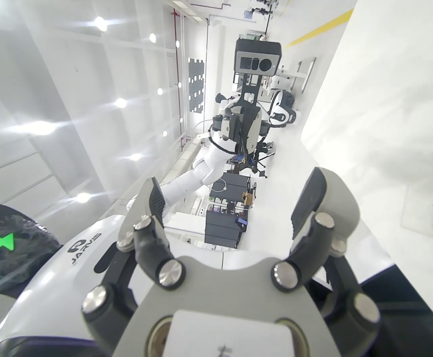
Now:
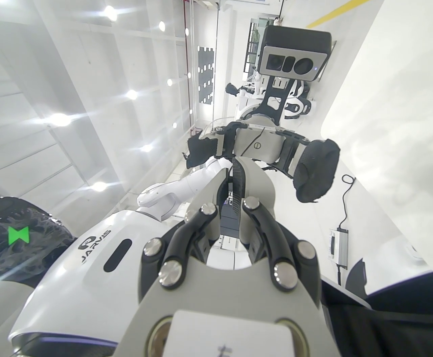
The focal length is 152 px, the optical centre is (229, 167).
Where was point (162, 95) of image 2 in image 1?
[152, 104]
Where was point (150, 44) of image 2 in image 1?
[140, 54]
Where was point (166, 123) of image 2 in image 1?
[156, 132]
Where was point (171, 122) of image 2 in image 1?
[161, 130]
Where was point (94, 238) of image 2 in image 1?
[84, 241]
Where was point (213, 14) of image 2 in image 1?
[203, 29]
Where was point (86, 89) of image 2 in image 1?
[72, 96]
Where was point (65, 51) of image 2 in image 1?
[52, 59]
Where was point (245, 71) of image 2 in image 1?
[235, 82]
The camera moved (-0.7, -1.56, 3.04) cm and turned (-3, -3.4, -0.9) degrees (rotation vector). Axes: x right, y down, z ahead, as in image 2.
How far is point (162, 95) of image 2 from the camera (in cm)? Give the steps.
Same point in image 1: (152, 104)
Lens distortion: small
Corrected for the turn = (152, 104) rotated by (3, 3.4, 0.9) degrees = (162, 95)
Shift in x = 162 - 162 = 0 px, too small to triangulate
Depth: about 586.6 cm
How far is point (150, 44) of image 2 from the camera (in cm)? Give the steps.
Same point in image 1: (140, 54)
Lens distortion: small
Corrected for the turn = (140, 54) rotated by (3, 3.4, 0.9) degrees = (150, 44)
Shift in x = 150 - 150 = 0 px, too small to triangulate
Depth: about 499.8 cm
